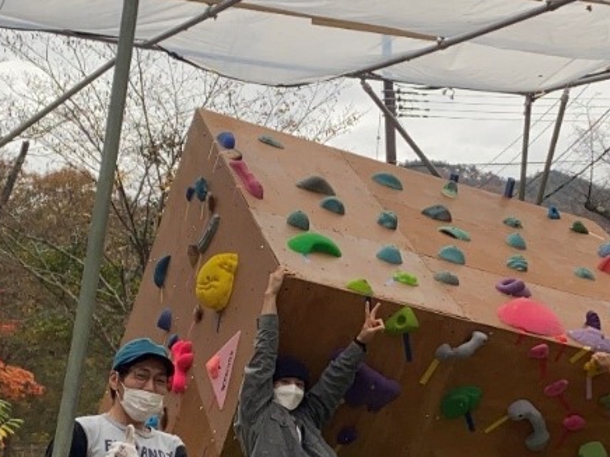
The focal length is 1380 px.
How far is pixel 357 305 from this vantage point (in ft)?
18.9

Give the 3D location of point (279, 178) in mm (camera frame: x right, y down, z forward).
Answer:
(-120, -237, 6630)

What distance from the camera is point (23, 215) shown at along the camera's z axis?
22996 millimetres

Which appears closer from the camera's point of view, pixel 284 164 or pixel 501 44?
pixel 284 164

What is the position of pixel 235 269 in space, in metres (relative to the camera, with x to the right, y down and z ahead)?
(-0.31, 0.18, 6.20)

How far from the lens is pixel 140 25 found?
29.5 feet

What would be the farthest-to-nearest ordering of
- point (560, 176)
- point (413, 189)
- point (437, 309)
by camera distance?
point (560, 176) > point (413, 189) > point (437, 309)

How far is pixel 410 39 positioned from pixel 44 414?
19.5 metres

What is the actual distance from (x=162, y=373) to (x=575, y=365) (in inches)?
95.8

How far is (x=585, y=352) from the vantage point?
618 centimetres

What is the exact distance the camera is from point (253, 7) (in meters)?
8.42

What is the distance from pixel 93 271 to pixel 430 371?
2.25m

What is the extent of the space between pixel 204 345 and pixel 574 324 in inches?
67.8

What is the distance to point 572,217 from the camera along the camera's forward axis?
308 inches

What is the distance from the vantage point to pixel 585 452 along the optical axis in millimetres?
6389

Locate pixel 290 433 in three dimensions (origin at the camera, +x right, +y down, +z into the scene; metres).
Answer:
(-0.06, 0.84, 5.62)

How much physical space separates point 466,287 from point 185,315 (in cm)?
139

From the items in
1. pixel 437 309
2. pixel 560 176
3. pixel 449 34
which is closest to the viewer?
pixel 437 309

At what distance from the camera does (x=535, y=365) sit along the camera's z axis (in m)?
6.16

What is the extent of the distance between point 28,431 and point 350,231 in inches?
881

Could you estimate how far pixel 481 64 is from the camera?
31.3ft

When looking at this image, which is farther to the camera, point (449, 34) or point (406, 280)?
point (449, 34)

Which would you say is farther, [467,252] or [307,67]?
[307,67]
